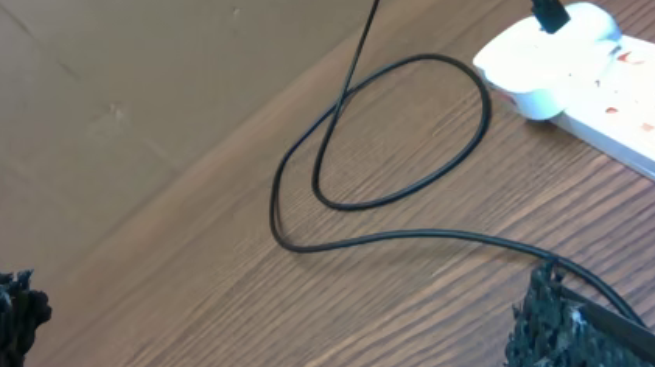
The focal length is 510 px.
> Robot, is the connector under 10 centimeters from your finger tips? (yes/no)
no
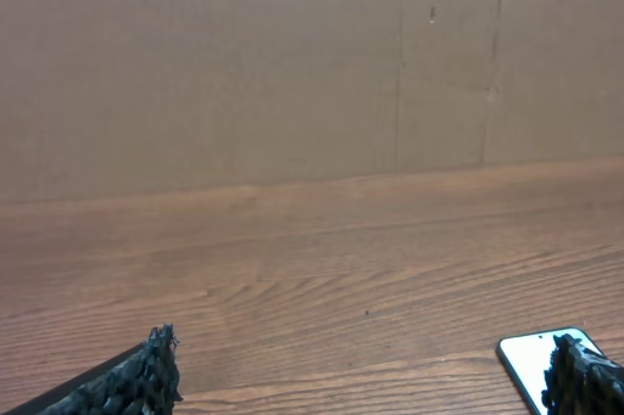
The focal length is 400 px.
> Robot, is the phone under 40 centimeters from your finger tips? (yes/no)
yes
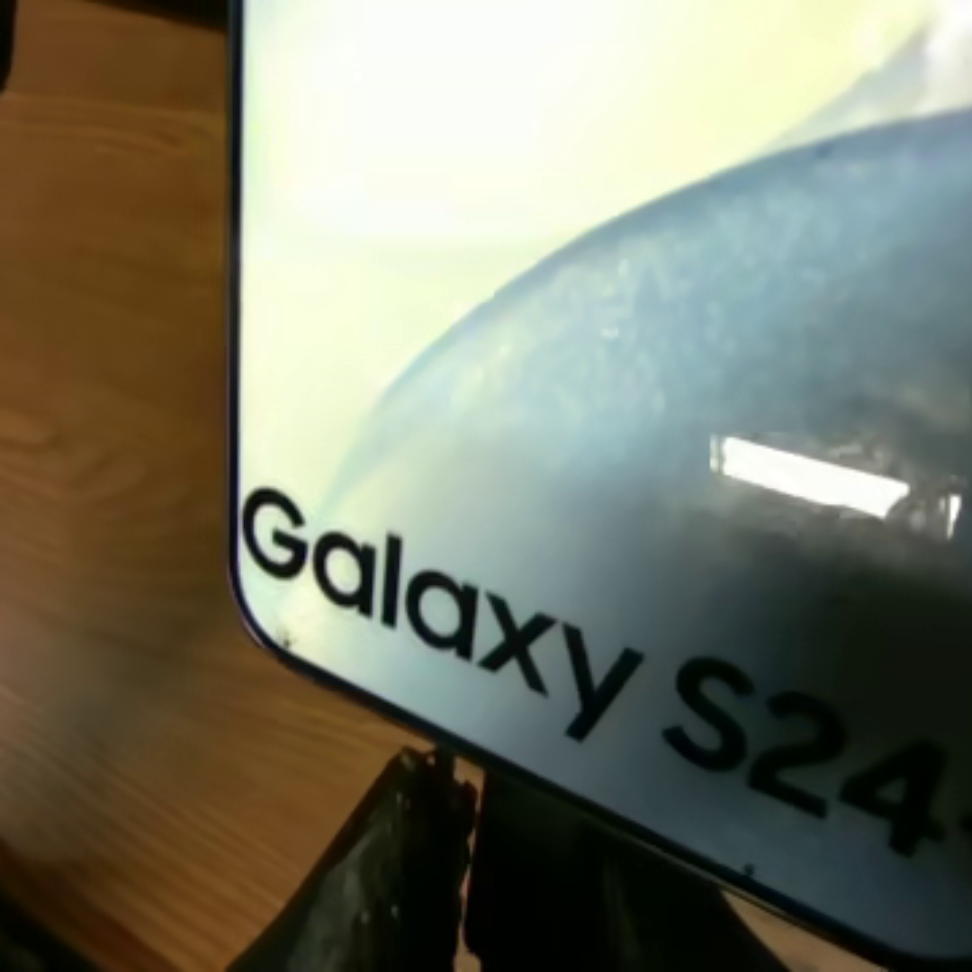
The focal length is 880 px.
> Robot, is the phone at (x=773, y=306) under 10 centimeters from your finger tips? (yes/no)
yes
